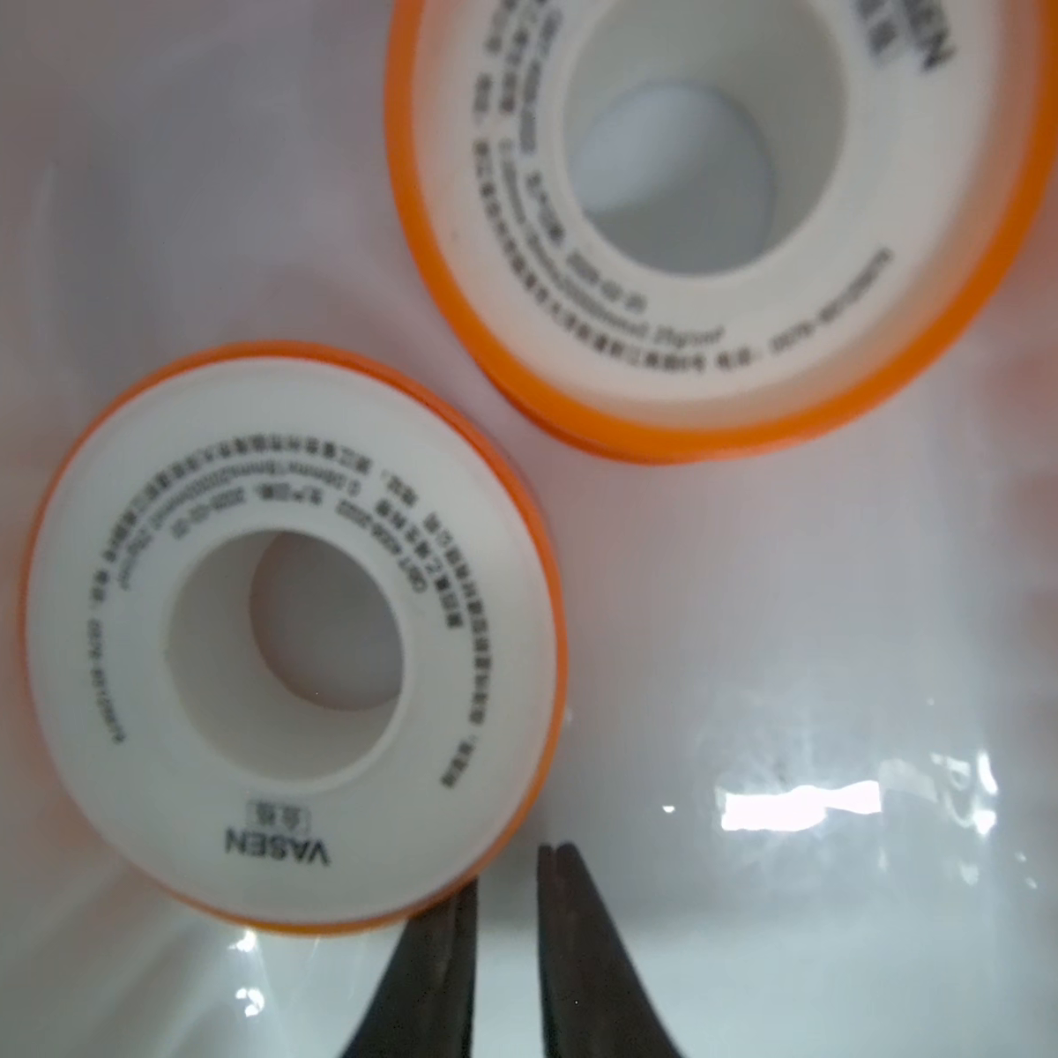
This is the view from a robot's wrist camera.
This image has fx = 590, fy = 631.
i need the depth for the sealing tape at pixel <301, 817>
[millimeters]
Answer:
76
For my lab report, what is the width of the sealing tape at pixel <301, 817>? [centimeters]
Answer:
6.5
